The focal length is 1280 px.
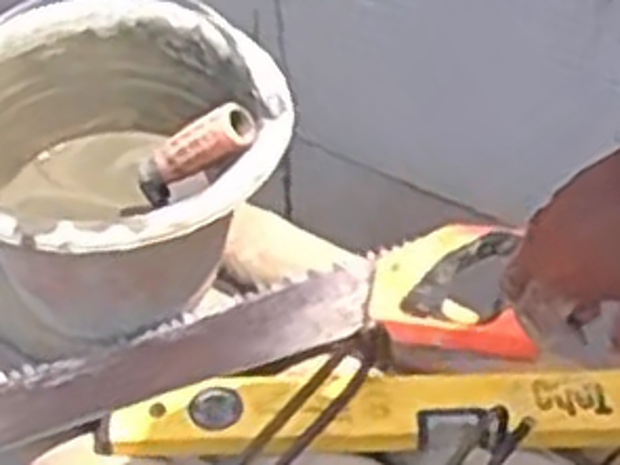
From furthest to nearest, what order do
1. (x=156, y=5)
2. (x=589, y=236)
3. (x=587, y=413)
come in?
(x=156, y=5) → (x=587, y=413) → (x=589, y=236)

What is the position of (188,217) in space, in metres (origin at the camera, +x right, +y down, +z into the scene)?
(-0.078, -0.009, 0.812)

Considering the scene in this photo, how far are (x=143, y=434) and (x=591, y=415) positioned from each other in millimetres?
302

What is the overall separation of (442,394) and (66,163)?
0.34 m

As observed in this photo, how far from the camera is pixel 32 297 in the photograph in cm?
88.0

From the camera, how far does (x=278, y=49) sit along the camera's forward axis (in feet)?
3.95

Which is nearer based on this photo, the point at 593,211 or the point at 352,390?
the point at 593,211

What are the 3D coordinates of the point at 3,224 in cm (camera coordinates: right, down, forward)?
(-19.3, -0.5, 79.5)

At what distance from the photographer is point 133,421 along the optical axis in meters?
0.86

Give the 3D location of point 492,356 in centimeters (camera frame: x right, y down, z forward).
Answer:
(12.8, 8.7, 90.6)

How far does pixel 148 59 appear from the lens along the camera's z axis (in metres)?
1.00

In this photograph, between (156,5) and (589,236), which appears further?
(156,5)

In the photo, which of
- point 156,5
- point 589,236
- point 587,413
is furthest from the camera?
point 156,5

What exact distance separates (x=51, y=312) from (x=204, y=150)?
16.4cm

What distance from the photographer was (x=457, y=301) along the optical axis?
96.1 centimetres

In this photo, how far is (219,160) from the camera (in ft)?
2.81

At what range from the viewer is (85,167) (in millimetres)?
997

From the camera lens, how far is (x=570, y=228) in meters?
0.57

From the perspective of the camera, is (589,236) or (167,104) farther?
(167,104)

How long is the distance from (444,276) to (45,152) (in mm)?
325

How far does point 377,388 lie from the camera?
87.9 centimetres

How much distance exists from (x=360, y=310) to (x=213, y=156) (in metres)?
0.17

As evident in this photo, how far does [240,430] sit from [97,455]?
10.4 centimetres
